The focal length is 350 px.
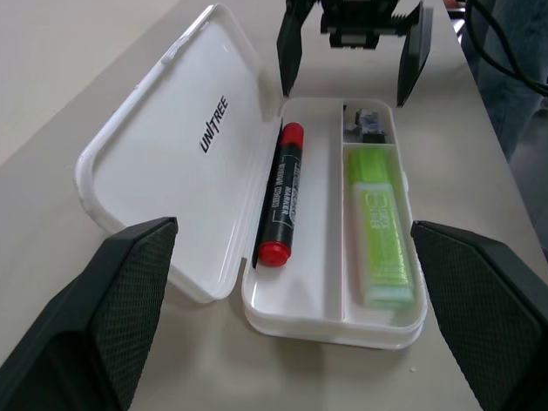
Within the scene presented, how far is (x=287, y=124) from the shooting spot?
0.889ft

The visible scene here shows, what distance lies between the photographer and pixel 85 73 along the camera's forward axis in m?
0.389

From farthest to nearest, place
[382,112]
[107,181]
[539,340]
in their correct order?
[382,112] > [107,181] > [539,340]

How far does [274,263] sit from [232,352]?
0.165ft

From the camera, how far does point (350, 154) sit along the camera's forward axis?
0.238m

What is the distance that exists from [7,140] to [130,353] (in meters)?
0.337

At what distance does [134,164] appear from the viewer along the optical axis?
137mm

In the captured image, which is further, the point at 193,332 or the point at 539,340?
the point at 193,332

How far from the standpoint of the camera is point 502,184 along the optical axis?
0.233m

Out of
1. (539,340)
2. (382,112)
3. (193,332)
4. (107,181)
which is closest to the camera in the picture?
(539,340)

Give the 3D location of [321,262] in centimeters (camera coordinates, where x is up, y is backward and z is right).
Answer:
(-3.2, -19.3, 2.7)

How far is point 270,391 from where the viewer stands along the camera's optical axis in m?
0.150

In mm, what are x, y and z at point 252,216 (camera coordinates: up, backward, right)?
(-7, -207, -13)

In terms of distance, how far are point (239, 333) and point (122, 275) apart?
11.6cm

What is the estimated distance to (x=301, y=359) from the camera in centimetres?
16.1

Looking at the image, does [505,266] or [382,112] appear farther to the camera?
[382,112]

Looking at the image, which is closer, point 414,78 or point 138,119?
point 138,119

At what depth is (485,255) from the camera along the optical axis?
70 millimetres

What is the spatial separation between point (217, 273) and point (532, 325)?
13.8 cm

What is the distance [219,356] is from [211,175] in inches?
3.62

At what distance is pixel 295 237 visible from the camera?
0.678ft

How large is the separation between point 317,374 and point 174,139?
0.419 feet

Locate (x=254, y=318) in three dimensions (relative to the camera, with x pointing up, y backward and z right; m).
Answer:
(-0.056, -0.169, -0.010)
